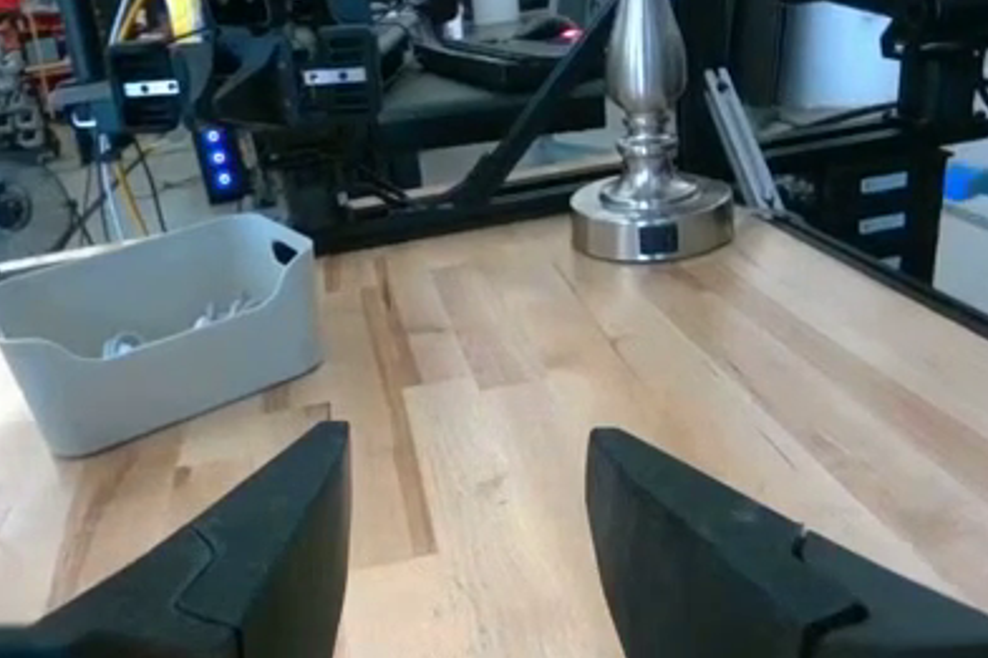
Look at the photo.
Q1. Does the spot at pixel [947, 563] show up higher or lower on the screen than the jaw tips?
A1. lower

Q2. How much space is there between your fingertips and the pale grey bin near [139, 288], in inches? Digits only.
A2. 15.6

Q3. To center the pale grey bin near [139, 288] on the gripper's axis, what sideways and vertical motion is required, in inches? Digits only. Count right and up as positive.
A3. (-6.3, -3.5)

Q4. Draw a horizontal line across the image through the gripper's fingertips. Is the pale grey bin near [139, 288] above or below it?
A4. above

